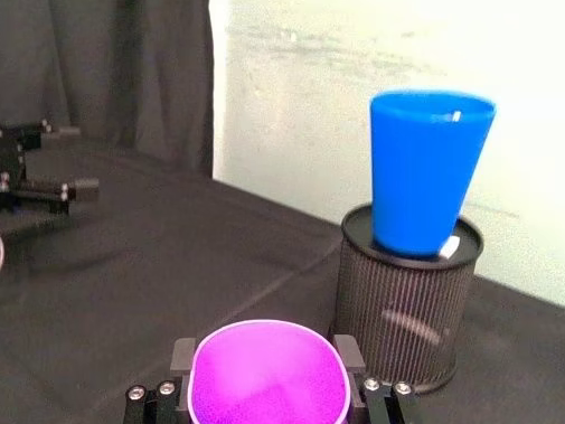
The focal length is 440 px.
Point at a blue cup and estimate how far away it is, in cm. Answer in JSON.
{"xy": [427, 132], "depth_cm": 21.1}
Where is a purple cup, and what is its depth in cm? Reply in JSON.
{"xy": [269, 384], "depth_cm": 16.8}
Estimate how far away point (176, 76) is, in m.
0.919
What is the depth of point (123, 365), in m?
0.302
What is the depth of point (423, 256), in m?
0.251
